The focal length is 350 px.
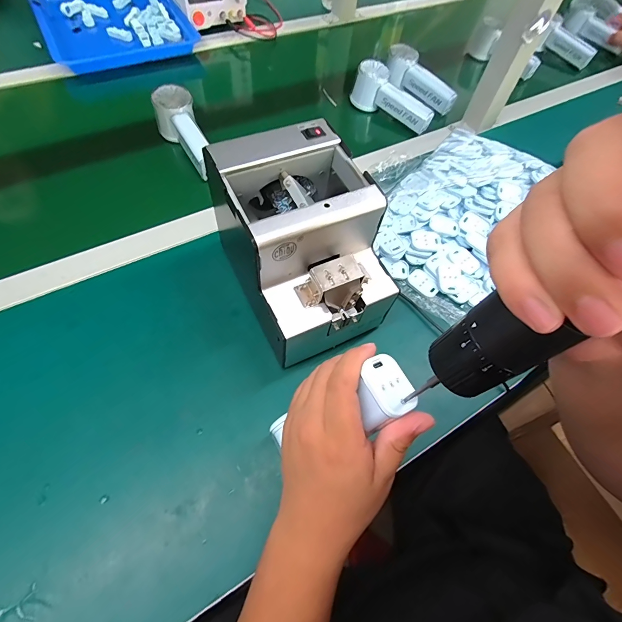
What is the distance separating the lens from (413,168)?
0.506 meters

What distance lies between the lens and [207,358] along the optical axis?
370mm

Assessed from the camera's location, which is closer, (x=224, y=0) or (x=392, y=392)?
(x=392, y=392)

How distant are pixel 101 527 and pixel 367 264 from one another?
1.071 ft

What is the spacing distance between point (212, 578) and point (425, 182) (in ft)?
1.674

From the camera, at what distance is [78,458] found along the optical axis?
12.43 inches

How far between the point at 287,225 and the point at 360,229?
0.101 meters

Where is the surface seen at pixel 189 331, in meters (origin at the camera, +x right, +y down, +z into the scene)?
(-0.134, 0.022, 0.383)

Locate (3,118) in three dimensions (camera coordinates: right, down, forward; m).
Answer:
(-0.744, -0.466, 0.843)

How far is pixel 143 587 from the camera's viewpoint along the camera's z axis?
0.272m

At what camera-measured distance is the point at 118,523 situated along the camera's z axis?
11.49 inches

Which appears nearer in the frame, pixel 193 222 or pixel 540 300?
pixel 540 300

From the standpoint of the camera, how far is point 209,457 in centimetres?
32.1

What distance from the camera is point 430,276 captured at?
1.433 feet

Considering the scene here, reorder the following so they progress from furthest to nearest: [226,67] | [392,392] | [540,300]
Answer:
1. [226,67]
2. [392,392]
3. [540,300]

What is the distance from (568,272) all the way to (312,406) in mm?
160

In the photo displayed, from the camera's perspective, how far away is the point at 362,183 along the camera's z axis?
31.4 centimetres

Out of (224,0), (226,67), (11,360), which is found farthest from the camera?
(226,67)

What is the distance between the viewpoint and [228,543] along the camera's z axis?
0.291 m

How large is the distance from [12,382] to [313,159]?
14.56 inches

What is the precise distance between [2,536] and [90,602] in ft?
0.300

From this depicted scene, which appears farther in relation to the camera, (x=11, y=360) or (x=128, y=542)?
(x=11, y=360)

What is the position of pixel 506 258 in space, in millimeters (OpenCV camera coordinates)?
(71, -19, 126)
